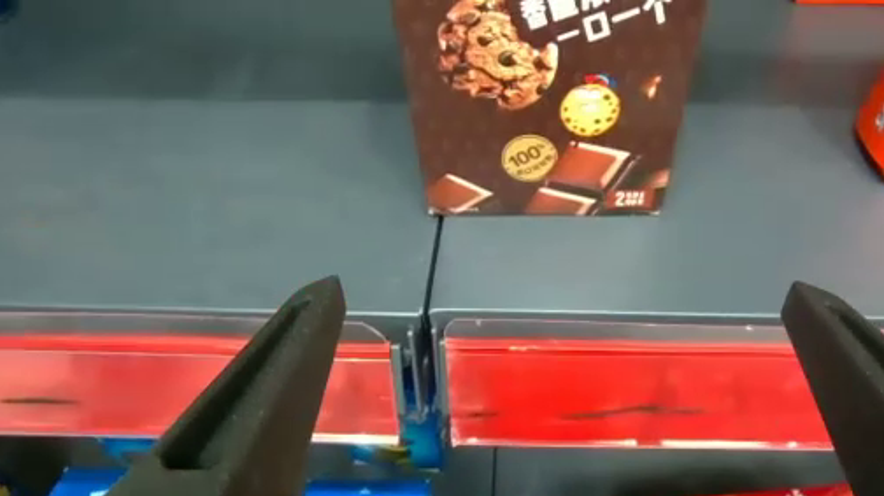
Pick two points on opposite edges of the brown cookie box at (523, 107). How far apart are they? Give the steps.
Actual span: about 8.9 cm
Edges: (411, 107), (683, 107)
Span in pixels = 683 - 411 = 272 px
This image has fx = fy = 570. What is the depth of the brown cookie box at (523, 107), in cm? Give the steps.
Distance from the camera = focal length * actual span / span in pixels = 570 * 8.9 / 272 = 18.7 cm
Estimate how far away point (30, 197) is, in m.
0.236
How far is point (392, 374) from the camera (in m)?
0.195
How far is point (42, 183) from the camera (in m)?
0.241
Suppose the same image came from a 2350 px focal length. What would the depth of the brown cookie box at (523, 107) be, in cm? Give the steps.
Distance from the camera = focal length * actual span / span in pixels = 2350 * 8.9 / 272 = 76.9 cm
